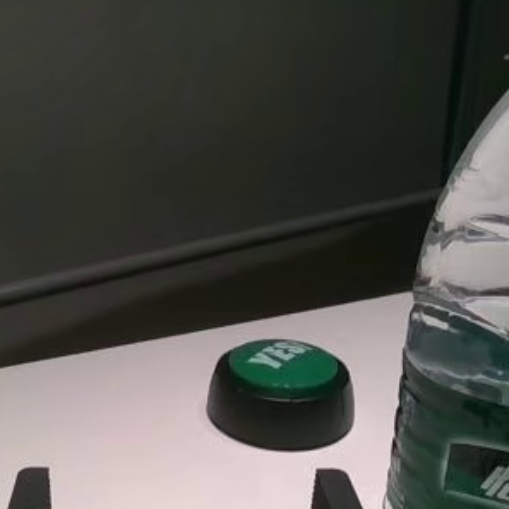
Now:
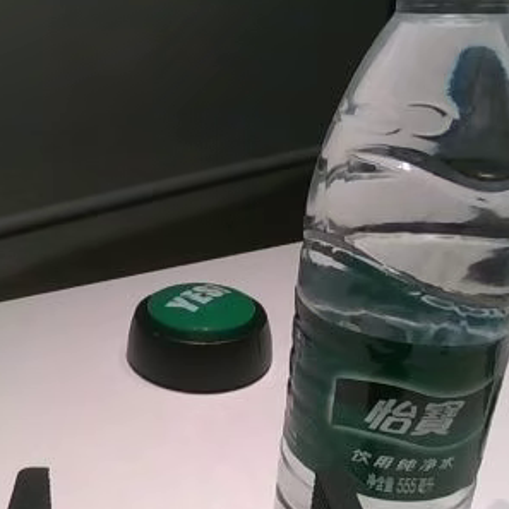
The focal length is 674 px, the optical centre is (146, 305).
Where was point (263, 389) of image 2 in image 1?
[349, 449]
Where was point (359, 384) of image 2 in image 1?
[474, 450]
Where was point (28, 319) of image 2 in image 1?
[105, 372]
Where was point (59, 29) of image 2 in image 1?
[129, 90]
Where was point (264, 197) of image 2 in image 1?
[326, 252]
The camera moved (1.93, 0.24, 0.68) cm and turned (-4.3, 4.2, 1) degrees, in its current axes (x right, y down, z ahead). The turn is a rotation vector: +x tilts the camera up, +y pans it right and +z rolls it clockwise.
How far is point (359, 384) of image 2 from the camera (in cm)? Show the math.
Same point in image 1: (474, 450)
Lens distortion: small
With the camera's turn undone = (474, 450) rotated by (4.3, -4.2, -1) degrees = (413, 389)
Disparity in x = 413 - 359 = 54 px
Pixels from centre = 413 - 146 = 267 px
Depth = (focal length × move right - pixels from centre × move ahead) / disparity = (674 × 1.93 - 267 × 0.68) / 54 = (1300.82 - 181.56) / 54 = 1119.26 / 54 = 20.7 cm
